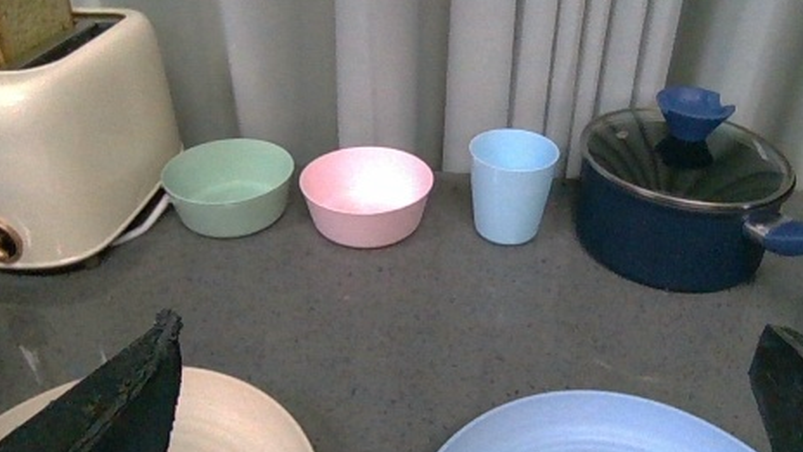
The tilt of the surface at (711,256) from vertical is 5°.
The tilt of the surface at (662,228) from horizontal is 85°.
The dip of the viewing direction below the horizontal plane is 34°.
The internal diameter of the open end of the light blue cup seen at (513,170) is 7.2 cm.
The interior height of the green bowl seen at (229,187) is 3.7 cm.
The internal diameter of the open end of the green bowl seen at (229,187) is 11.4 cm.
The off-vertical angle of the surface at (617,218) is 5°.
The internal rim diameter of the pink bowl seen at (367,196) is 10.5 cm.
